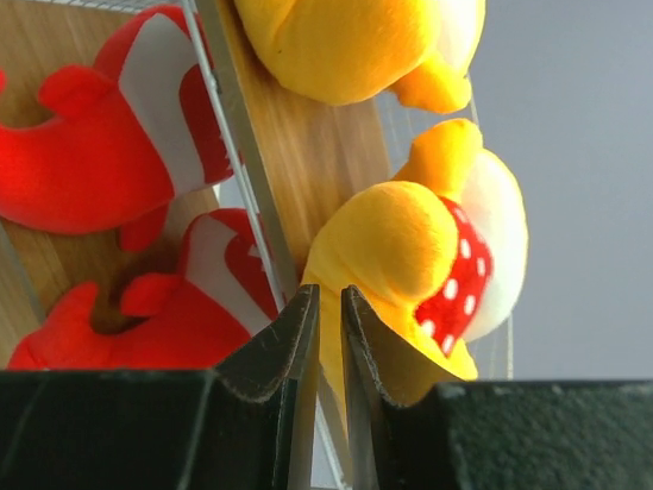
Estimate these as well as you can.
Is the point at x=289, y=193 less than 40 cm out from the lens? Yep.
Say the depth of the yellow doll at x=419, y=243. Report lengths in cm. 14.5 cm.
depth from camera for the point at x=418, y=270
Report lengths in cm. 14.4 cm.
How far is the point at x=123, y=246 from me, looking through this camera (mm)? 314 mm.
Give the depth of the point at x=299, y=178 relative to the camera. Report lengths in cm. 21.5 cm.
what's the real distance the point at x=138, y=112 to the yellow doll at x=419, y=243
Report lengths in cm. 19.4 cm.
